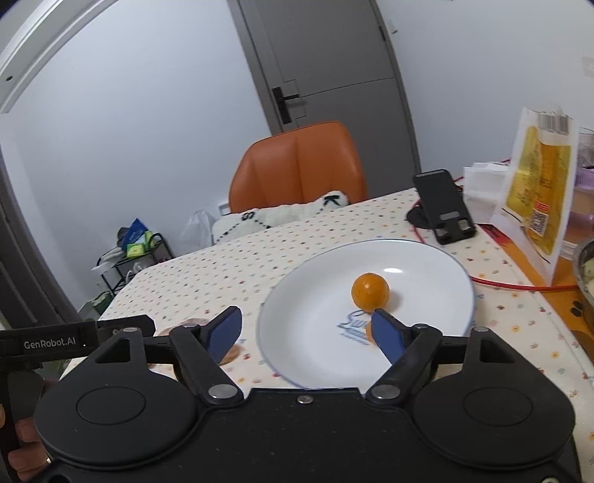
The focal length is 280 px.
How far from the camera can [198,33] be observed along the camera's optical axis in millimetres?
1272

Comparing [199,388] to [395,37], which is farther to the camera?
[395,37]

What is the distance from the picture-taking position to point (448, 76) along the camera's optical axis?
95.4 cm

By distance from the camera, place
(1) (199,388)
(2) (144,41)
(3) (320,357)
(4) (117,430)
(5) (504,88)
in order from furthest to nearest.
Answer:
1. (2) (144,41)
2. (5) (504,88)
3. (3) (320,357)
4. (1) (199,388)
5. (4) (117,430)

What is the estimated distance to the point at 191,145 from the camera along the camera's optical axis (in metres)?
1.62

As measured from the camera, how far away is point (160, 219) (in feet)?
6.03

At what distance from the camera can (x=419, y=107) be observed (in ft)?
4.55

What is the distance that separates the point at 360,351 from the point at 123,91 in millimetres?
2089

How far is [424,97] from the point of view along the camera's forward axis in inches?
49.76

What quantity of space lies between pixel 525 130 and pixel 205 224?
1.64 meters

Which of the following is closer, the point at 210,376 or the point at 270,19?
the point at 210,376

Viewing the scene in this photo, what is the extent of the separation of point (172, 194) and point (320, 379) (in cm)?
187.1

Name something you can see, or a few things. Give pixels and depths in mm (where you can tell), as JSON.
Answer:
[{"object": "smaller orange", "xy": [368, 331]}, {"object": "larger orange", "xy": [370, 292], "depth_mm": 260}, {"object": "yellow snack packet", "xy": [538, 193], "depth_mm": 216}, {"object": "black phone stand", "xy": [444, 206], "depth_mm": 361}]

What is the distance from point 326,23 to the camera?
1.28 meters

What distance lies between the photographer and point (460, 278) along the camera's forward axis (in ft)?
0.76

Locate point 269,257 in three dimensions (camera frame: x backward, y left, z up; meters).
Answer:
(-0.466, 0.061, -0.019)

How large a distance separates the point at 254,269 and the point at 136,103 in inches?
69.71

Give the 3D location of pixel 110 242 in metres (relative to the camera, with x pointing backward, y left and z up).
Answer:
(-1.895, 1.618, 0.032)
